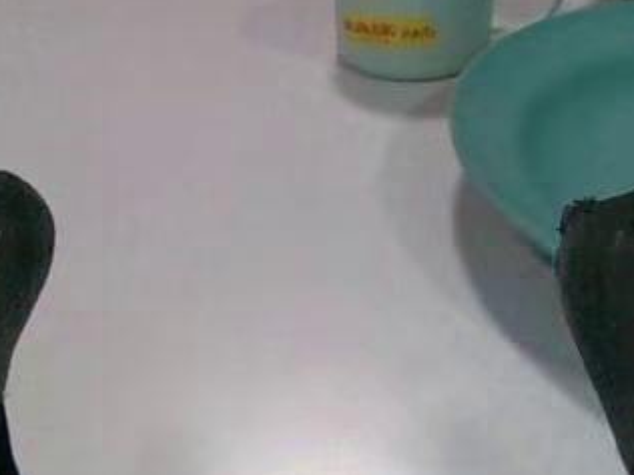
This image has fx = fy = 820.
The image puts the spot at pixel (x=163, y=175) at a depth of thirty-three centimetres.
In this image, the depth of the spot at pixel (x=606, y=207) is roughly nine centimetres.
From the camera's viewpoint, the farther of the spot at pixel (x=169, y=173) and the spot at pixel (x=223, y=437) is the spot at pixel (x=169, y=173).
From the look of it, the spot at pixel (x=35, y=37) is forty-five centimetres from the camera.
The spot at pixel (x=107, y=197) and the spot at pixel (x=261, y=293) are nine centimetres apart.
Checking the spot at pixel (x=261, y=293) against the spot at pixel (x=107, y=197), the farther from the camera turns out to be the spot at pixel (x=107, y=197).
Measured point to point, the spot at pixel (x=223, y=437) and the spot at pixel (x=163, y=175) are thirteen centimetres apart.
